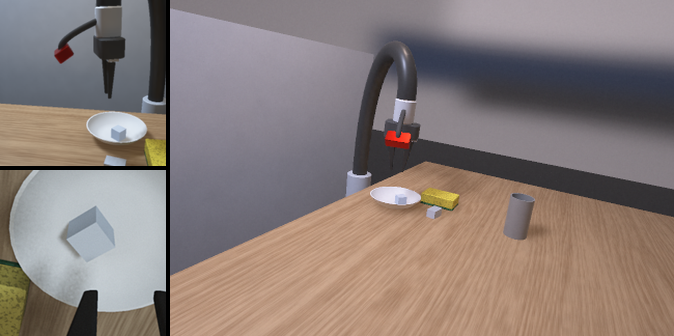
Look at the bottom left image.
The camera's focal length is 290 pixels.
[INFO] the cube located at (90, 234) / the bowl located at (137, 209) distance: 5 cm
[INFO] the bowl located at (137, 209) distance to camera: 24 cm
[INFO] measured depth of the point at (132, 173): 22 cm
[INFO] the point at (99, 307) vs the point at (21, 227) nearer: the point at (21, 227)
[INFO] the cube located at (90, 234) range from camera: 22 cm
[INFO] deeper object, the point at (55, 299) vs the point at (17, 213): the point at (55, 299)
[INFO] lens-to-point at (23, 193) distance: 21 cm
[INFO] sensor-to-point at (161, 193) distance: 23 cm
